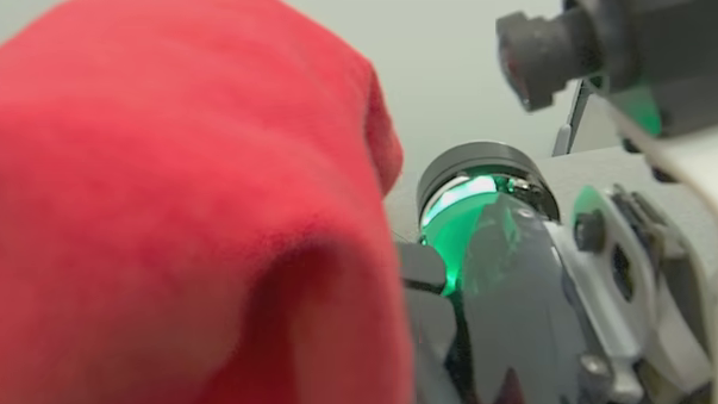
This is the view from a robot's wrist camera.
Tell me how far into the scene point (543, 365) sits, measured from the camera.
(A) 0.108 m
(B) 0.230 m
(A) 0.108 m
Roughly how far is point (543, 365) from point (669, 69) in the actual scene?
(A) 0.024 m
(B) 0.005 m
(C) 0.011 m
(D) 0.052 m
(D) 0.052 m
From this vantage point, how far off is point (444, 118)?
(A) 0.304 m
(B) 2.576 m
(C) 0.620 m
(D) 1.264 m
(D) 1.264 m
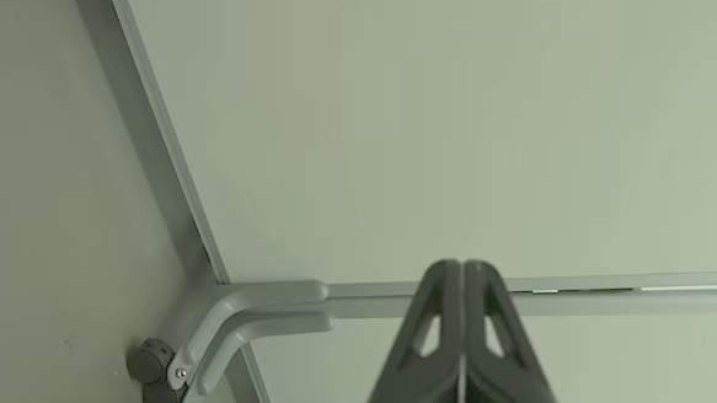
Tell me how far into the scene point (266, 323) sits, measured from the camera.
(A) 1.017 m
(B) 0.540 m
(A) 1.017 m
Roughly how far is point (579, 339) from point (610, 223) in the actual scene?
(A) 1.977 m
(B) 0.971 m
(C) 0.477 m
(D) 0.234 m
(D) 0.234 m
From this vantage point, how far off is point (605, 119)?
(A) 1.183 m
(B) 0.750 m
(B) 0.750 m
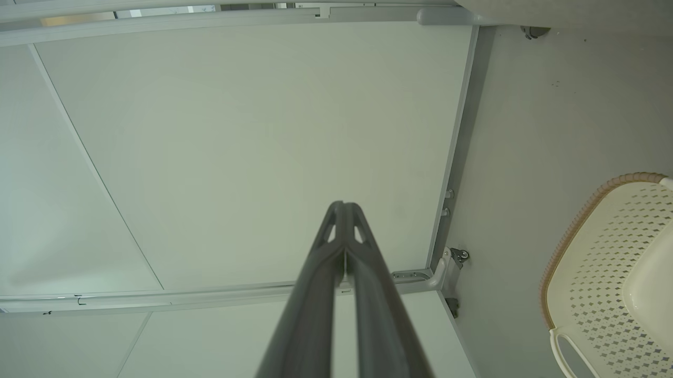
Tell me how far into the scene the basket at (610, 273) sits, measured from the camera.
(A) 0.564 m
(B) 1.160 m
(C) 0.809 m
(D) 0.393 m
(D) 0.393 m
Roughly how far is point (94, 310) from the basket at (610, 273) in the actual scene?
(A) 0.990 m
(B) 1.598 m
(B) 1.598 m
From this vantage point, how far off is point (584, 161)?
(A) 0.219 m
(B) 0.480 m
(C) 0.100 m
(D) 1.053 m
(B) 0.480 m
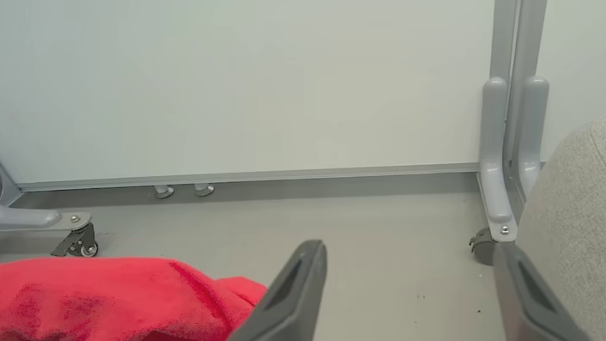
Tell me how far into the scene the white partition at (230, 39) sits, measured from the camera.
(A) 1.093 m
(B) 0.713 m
(B) 0.713 m
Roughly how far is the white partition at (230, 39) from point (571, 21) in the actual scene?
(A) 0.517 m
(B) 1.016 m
(A) 0.517 m
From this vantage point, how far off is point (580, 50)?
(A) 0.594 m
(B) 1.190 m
(A) 0.594 m
